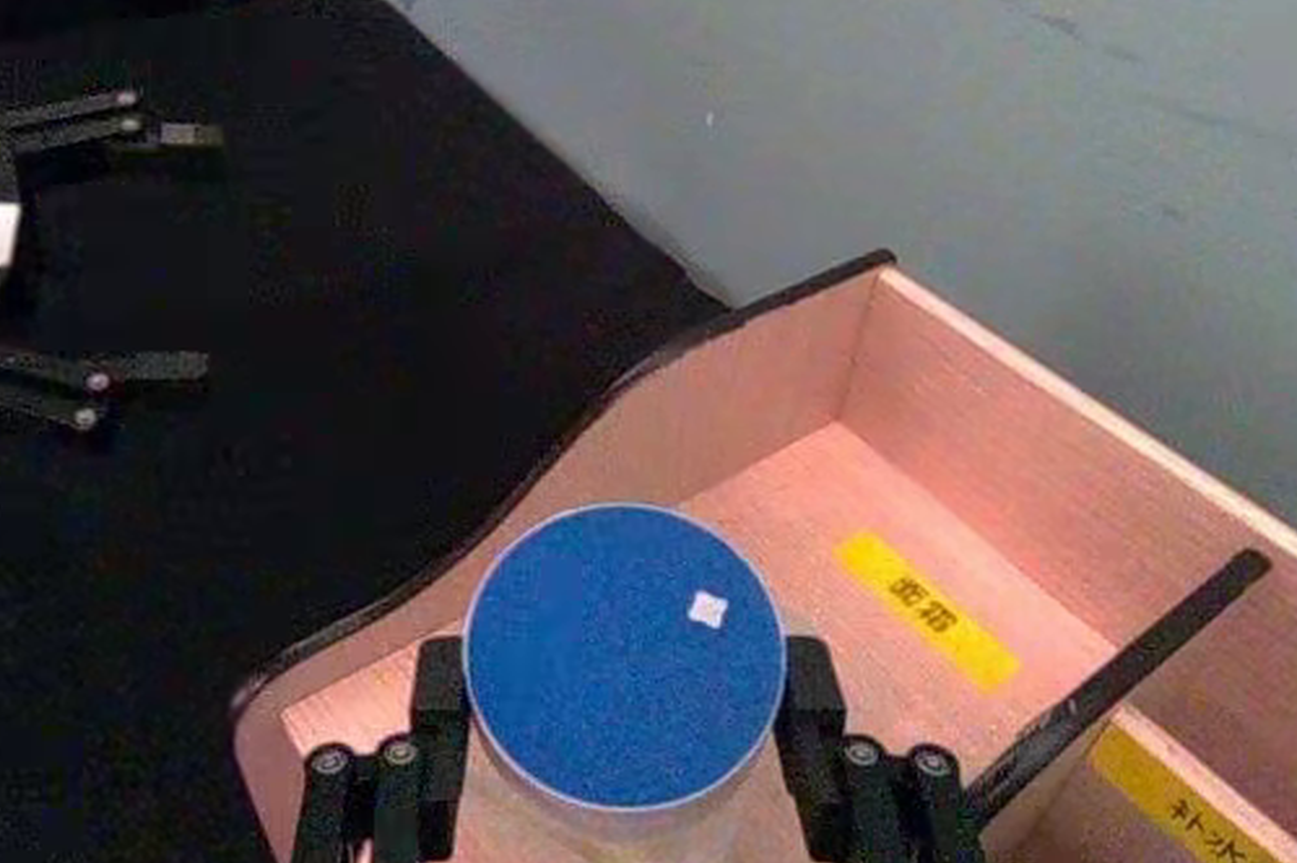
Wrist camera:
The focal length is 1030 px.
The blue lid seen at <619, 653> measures 4.7 centimeters across.
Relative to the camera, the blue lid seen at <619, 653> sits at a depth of 14.9 centimeters.
